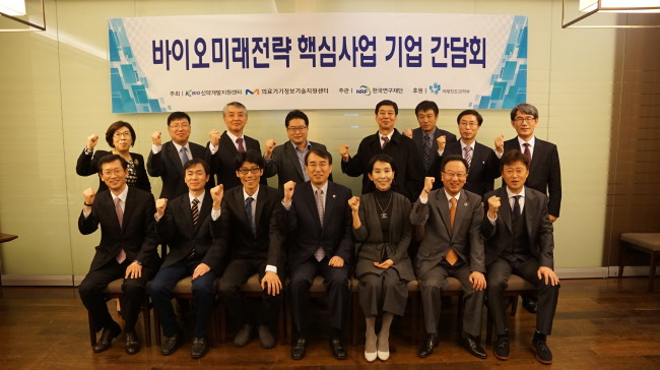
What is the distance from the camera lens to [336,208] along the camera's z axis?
128 inches

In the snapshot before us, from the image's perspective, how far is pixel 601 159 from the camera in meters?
4.62

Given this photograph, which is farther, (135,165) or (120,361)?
(135,165)

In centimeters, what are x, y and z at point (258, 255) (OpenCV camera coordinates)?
(-53, 52, 332)

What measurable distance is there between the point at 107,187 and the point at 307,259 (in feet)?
5.71

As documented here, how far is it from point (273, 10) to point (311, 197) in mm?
2053

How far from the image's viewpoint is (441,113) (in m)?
4.40

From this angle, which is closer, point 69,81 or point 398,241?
point 398,241

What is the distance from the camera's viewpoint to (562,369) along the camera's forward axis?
286 cm

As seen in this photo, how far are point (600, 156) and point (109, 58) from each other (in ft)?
16.5

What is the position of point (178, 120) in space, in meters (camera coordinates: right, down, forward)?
(-1.23, -0.52, 3.62)

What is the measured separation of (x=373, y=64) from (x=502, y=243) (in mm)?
2047

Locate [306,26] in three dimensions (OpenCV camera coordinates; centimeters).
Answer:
(-22, -149, 421)

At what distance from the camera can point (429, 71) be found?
4273mm

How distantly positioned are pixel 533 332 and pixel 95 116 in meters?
4.37

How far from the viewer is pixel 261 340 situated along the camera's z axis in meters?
3.18

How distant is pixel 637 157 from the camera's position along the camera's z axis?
15.2ft

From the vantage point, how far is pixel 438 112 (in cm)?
395

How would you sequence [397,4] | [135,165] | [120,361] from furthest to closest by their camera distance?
[397,4], [135,165], [120,361]

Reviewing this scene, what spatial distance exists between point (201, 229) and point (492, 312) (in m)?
2.13

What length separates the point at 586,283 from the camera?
4582mm

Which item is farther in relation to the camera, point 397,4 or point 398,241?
point 397,4

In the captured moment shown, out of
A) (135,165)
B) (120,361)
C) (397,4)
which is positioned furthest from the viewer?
(397,4)
